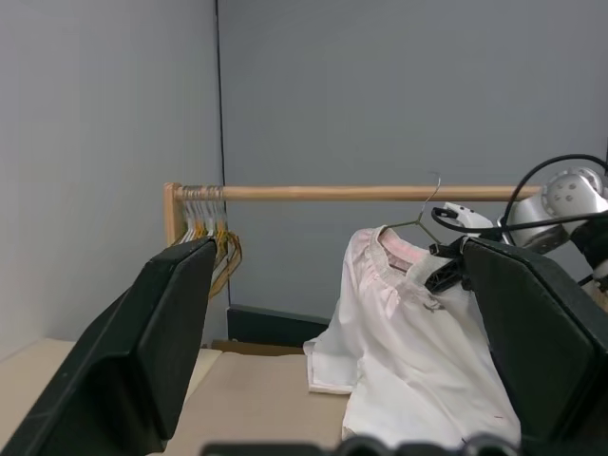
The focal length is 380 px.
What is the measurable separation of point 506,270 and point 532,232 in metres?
0.364

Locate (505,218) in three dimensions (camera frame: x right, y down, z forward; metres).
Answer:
(0.233, -0.012, 0.417)

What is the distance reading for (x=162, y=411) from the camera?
7.0 centimetres

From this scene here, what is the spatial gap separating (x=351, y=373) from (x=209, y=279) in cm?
55.4

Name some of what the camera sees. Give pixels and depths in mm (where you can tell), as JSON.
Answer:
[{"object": "shorts", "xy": [409, 351], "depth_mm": 535}, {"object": "wooden rod", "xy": [332, 193], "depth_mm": 658}, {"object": "thin wire hanger", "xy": [417, 220]}]

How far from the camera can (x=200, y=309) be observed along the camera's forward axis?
9.2 cm

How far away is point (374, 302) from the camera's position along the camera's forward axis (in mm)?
574

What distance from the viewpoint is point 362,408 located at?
0.510 metres

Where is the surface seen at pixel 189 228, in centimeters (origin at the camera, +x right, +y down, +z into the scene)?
(-21.1, -0.2, 71.6)

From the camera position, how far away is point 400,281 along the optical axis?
1.866ft

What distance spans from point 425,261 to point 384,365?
17.0 cm

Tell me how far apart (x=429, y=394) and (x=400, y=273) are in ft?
0.580

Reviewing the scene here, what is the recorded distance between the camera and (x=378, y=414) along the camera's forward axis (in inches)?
19.54

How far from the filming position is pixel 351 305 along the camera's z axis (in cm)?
60.4

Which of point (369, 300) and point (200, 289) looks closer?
point (200, 289)

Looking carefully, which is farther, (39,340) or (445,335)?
(39,340)

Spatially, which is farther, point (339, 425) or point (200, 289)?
point (339, 425)

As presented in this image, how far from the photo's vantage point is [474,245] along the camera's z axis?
0.103 m
